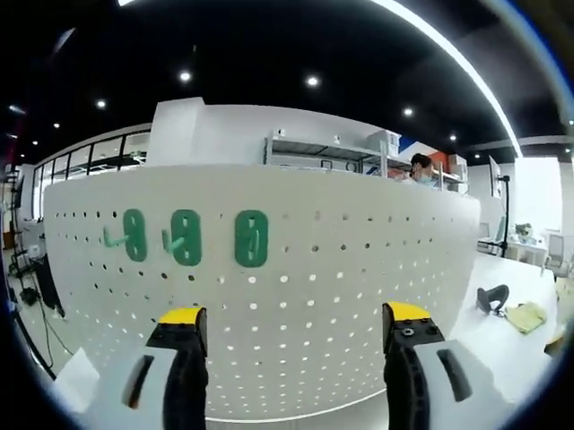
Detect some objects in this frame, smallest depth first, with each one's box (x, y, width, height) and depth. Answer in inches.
- green plastic hook: [161, 229, 24, 25], 5.0 in
- green plastic hook: [235, 210, 33, 58], 5.5 in
- white pegboard: [45, 167, 434, 253], 6.3 in
- metal shelf: [272, 136, 109, 28], 83.7 in
- metal shelf: [387, 156, 24, 15], 97.4 in
- white box: [365, 130, 35, 28], 98.7 in

